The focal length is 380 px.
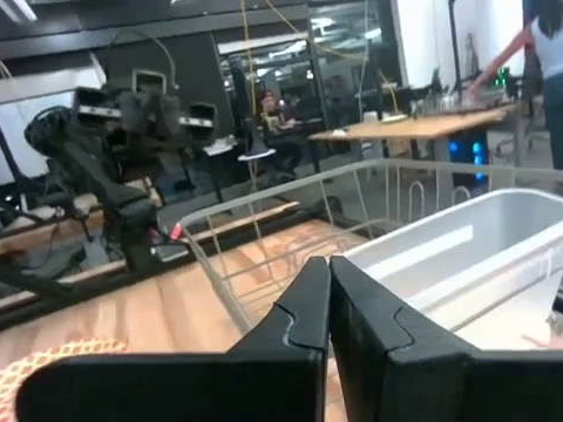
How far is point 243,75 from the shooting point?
4261 millimetres

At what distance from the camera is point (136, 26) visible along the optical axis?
4036 millimetres

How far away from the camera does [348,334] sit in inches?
3.13

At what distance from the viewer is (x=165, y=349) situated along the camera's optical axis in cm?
47.7

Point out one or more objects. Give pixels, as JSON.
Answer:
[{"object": "clear plastic tub", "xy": [481, 258]}, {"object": "wire rack", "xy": [317, 201]}]

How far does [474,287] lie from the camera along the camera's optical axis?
207mm

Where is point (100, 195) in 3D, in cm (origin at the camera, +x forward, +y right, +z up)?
(69.7, -32.0, 2.8)

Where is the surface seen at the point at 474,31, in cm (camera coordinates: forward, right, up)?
(354.1, 184.9, 172.4)

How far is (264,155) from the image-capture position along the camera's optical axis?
389.9 centimetres

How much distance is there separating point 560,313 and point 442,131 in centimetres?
238.8

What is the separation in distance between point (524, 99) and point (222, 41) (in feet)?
10.056

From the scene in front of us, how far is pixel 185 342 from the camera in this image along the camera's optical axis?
0.481 metres

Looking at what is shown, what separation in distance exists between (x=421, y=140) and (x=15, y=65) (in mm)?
3847

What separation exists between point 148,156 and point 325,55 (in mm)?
4193

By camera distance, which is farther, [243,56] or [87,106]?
[243,56]

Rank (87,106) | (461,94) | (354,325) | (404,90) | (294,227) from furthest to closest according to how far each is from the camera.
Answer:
(404,90)
(461,94)
(294,227)
(87,106)
(354,325)

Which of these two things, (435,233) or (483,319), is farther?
(435,233)

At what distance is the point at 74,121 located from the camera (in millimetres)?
507
